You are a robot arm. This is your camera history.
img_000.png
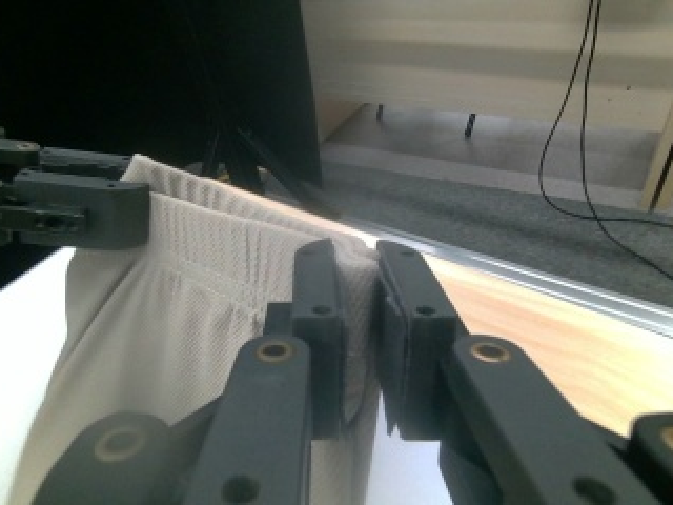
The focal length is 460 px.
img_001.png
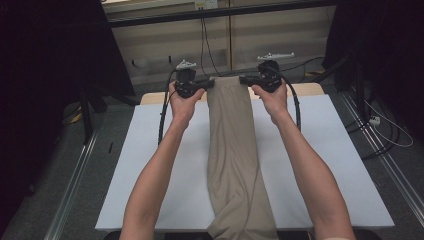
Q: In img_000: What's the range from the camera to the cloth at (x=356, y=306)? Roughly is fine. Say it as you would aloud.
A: four inches
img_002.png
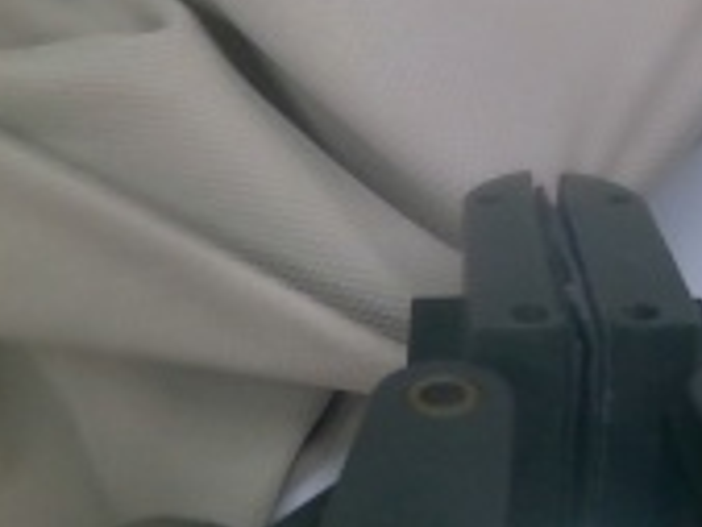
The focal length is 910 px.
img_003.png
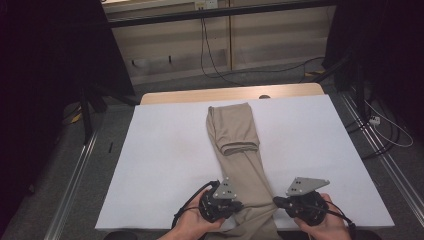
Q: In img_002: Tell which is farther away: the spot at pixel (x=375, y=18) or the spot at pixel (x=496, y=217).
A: the spot at pixel (x=375, y=18)
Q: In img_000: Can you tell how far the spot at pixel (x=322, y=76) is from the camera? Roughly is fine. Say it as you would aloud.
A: sixty-two inches
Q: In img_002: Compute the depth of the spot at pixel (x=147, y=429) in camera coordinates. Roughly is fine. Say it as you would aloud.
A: five inches
